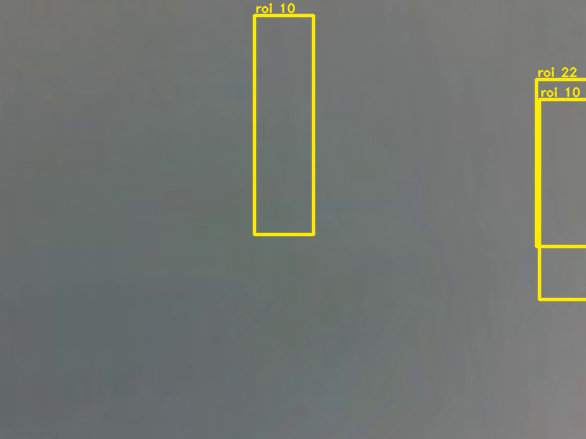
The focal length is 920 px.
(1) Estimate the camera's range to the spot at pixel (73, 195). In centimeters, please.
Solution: 36.4 centimetres.
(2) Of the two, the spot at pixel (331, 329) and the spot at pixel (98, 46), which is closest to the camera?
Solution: The spot at pixel (98, 46).
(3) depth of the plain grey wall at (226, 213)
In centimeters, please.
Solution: 36.5 centimetres.
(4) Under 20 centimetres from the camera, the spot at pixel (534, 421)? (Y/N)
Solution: N.
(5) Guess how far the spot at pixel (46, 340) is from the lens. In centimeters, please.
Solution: 39.8 centimetres.
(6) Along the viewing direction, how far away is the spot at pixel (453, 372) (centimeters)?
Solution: 39.5 centimetres.
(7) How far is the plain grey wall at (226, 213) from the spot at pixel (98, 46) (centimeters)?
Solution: 8.0 centimetres.
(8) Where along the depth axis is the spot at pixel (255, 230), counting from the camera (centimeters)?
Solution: 36.7 centimetres.
